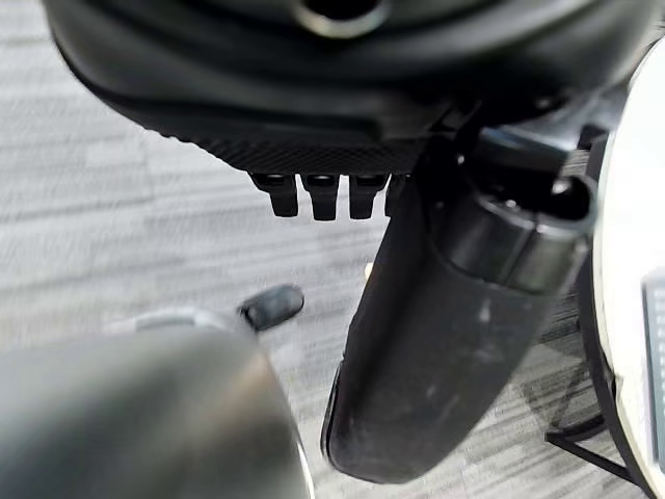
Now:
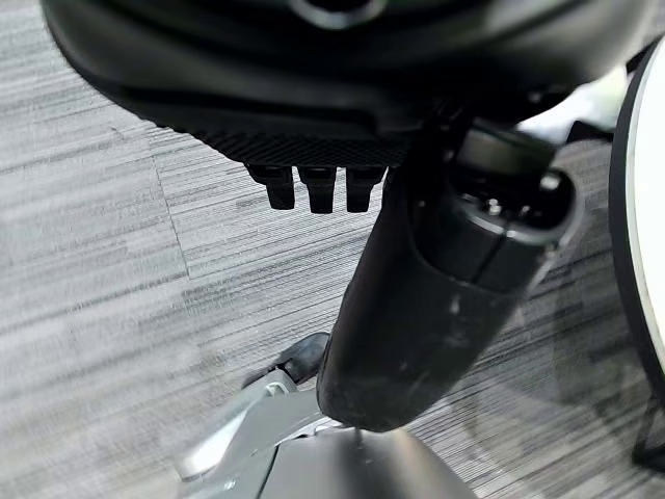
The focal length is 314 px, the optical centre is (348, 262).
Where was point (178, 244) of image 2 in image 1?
[145, 167]
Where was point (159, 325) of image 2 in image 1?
[114, 251]
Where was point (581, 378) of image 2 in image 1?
hidden
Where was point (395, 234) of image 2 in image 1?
on the gripper
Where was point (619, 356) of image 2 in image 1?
[551, 345]
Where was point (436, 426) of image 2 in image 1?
hidden
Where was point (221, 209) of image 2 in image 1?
hidden
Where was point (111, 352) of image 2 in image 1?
[56, 271]
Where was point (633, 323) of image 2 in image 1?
[582, 300]
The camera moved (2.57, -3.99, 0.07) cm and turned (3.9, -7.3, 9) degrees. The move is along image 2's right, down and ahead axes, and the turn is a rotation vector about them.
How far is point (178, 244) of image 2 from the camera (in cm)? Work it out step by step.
In image 1: (145, 167)
Lens distortion: small
With the camera's turn undone = (145, 167) rotated by (-3.9, 7.3, -9) degrees = (191, 223)
Shift in y = 223 − 244 = -21 px
Pixels from centre = 223 − 262 = -39 px
Depth = (focal length × move down − pixels from centre × move ahead) / shift = (314 × (-3.99) − (-39) × 0.07) / (-21) = (-1252.86 − (-2.73)) / (-21) = -1250.13 / (-21) = 59.5 cm
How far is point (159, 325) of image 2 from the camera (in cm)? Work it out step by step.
In image 1: (114, 251)
Lens distortion: small
With the camera's turn undone = (114, 251) rotated by (-3.9, 7.3, -9) degrees = (173, 303)
Shift in y = 303 − 325 = -22 px
Pixels from centre = 303 − 262 = 41 px
Depth = (focal length × move down − pixels from centre × move ahead) / shift = (314 × (-3.99) − 41 × 0.07) / (-22) = (-1252.86 − 2.87) / (-22) = -1255.73 / (-22) = 57.1 cm
